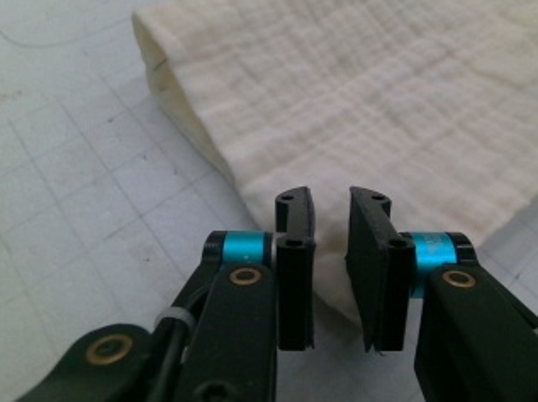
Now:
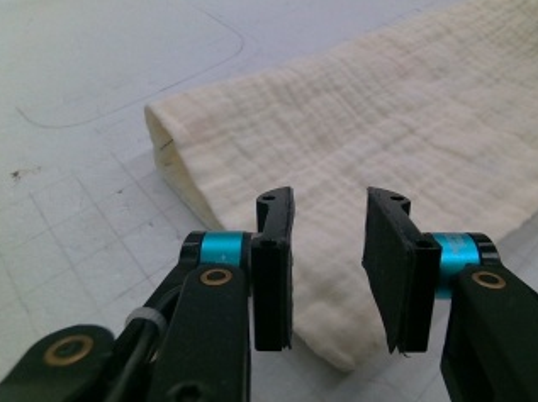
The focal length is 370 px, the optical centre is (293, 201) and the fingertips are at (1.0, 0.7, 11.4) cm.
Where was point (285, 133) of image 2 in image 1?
[300, 52]
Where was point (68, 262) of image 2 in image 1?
[53, 197]
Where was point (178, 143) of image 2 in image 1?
[172, 59]
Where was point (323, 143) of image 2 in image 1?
[344, 65]
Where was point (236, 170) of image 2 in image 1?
[242, 94]
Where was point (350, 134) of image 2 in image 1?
[377, 56]
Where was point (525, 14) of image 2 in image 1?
out of view
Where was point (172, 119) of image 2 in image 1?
[164, 30]
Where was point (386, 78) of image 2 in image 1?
out of view
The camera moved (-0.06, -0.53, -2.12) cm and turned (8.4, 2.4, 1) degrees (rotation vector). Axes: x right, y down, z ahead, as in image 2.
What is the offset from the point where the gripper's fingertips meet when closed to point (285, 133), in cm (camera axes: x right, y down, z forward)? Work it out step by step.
Match in image 1: (300, 52)
Lens distortion: small
Without the rotation = (300, 52) rotated by (-8.4, -2.4, -1) degrees = (282, 112)
Disparity in y = 112 - 133 = -21 px
Pixels from centre = 112 - 201 = -89 px
Depth = (focal length × move down - pixels from centre × move ahead) / disparity = (370 × (-0.53) - (-89) × (-2.12)) / (-21) = (-196.1 - 188.68) / (-21) = -384.78 / (-21) = 18.3 cm
Right of the camera = (x - centre x) × depth / focal length = (285 - 293) × 18.3 / 370 = -0.4 cm
Down from the camera = (y - centre y) × depth / focal length = (133 - 201) × 18.3 / 370 = -3.4 cm
From the fingertips = (right, down, depth) - fingertips = (-0.4, -3.4, 18.3) - (1.0, 0.7, 11.4) = (-1.4, -4.1, 6.9) cm
Would the fingertips close on that exact spot? no
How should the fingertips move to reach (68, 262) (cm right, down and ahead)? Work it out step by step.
Match in image 1: (53, 197)
Lens distortion: small
Without the rotation = (53, 197) rotated by (-8.4, -2.4, -1) degrees = (28, 257)
Disparity in x = 28 - 68 = -40 px
Pixels from centre = 28 - 293 = -265 px
Depth = (focal length × move right - pixels from centre × move ahead) / disparity = (370 × (-0.06) - (-265) × (-2.12)) / (-40) = (-22.2 - 561.8) / (-40) = -584 / (-40) = 14.6 cm
Right of the camera = (x - centre x) × depth / focal length = (68 - 293) × 14.6 / 370 = -8.9 cm
Down from the camera = (y - centre y) × depth / focal length = (262 - 201) × 14.6 / 370 = 2.4 cm
From the fingertips = (right, down, depth) - fingertips = (-8.9, 2.4, 14.6) - (1.0, 0.7, 11.4) = (-9.9, 1.7, 3.2) cm
Would the fingertips close on that exact spot? no
